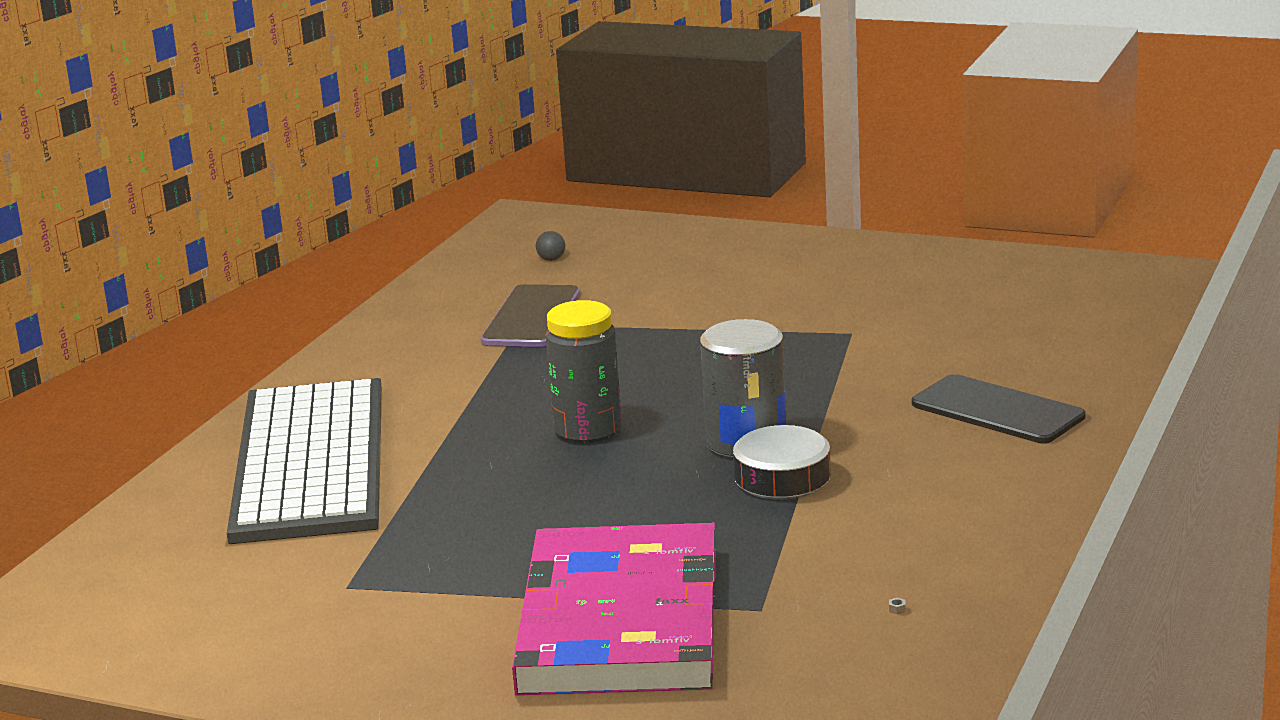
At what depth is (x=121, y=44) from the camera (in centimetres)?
460.5

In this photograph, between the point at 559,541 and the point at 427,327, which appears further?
the point at 427,327

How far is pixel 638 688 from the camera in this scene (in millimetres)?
1699

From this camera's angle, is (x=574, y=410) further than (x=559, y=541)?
Yes

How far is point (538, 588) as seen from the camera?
1.799 metres

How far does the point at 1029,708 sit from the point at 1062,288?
1011 mm

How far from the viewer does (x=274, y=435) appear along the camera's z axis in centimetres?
211.6

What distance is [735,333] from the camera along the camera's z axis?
2.032m

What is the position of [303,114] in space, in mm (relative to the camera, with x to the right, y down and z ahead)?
(-758, -553, 5091)

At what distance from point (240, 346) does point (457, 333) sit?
2.431 m

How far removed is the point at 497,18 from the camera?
5611 mm

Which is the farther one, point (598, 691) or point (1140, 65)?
point (1140, 65)

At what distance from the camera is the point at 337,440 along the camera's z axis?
2097mm

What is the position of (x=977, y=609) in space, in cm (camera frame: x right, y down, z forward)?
(26.5, 19.6, 177.8)

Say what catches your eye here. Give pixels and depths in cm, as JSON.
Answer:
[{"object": "can", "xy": [782, 462], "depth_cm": 195.7}, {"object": "ball", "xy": [550, 245], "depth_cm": 251.5}]

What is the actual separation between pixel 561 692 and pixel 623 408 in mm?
506

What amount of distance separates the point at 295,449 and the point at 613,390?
298 millimetres

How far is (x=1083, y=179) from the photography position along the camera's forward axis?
16.141ft
